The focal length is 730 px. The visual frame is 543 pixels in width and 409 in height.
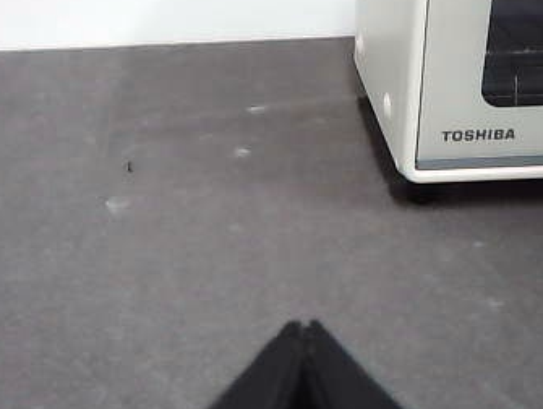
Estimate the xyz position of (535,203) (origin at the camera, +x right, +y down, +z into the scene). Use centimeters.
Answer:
(15.8, 0.0, 43.5)

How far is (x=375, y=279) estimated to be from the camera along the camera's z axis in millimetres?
373

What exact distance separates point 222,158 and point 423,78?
6.49 inches

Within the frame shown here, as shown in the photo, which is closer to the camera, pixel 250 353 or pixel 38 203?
pixel 250 353

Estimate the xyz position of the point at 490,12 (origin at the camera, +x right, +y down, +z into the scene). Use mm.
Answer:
(110, -97, 367)

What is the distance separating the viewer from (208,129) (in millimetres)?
543

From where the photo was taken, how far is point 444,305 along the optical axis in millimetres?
353

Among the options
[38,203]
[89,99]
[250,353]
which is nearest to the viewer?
[250,353]

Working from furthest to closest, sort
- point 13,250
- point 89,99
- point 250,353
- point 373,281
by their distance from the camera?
point 89,99
point 13,250
point 373,281
point 250,353

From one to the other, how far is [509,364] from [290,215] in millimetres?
160

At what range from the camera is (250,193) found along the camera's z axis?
0.45 meters

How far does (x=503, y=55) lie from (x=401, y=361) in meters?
0.17

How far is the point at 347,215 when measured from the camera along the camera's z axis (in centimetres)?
43.0

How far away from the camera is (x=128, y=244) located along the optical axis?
0.41 meters

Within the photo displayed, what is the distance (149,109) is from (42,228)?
179 mm

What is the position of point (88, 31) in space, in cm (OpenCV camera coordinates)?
(-17.5, -16.5, 71.2)

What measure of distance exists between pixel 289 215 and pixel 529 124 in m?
0.14

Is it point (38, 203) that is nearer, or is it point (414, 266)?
point (414, 266)

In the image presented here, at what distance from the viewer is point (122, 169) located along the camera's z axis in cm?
48.7

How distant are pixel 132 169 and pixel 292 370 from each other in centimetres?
39.3

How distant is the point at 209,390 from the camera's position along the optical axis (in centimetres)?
30.7

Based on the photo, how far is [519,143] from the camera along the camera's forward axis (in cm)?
40.3

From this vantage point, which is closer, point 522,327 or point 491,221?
point 522,327
